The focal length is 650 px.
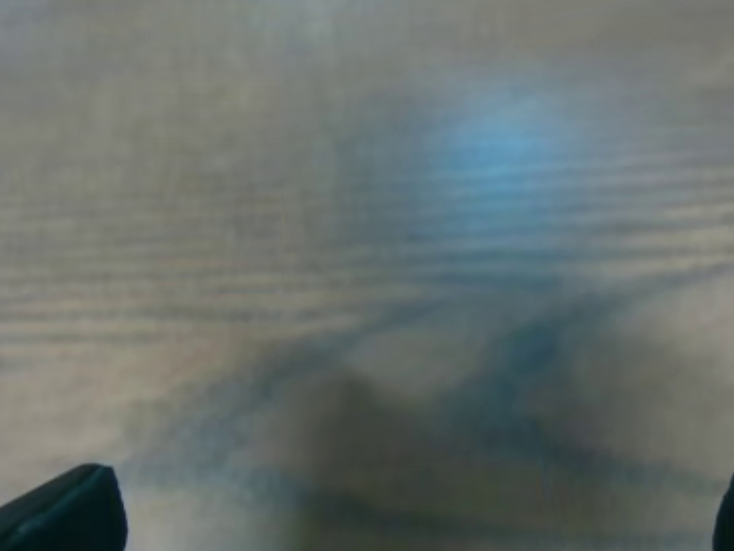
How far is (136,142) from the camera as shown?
0.255 meters

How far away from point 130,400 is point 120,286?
1.61 inches

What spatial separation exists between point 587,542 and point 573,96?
0.514ft

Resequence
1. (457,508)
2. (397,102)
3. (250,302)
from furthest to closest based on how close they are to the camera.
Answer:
1. (397,102)
2. (250,302)
3. (457,508)

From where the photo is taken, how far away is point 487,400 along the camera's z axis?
0.199 metres

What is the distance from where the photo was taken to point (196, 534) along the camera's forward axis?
194 millimetres

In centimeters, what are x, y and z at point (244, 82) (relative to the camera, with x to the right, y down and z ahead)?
(-4.8, -7.7, 26.1)

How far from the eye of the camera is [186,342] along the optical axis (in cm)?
21.9

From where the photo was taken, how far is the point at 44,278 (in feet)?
0.771

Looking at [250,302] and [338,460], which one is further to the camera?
[250,302]

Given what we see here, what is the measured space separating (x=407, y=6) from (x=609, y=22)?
3.24 inches

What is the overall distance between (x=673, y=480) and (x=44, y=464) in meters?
0.191

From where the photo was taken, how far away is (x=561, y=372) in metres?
0.199

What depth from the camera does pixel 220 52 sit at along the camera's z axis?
269 mm

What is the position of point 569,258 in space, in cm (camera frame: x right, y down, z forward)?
(6.8, -0.6, 21.4)

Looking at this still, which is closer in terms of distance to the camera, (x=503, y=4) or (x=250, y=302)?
(x=250, y=302)

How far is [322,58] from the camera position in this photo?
0.261 metres

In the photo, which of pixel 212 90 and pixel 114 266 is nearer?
pixel 114 266

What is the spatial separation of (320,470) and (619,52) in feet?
0.628

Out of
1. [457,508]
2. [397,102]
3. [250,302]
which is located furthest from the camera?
[397,102]

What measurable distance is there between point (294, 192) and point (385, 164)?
3.5 cm

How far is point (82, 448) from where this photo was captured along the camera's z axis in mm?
209

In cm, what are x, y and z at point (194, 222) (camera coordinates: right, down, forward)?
(-6.1, -1.9, 23.7)
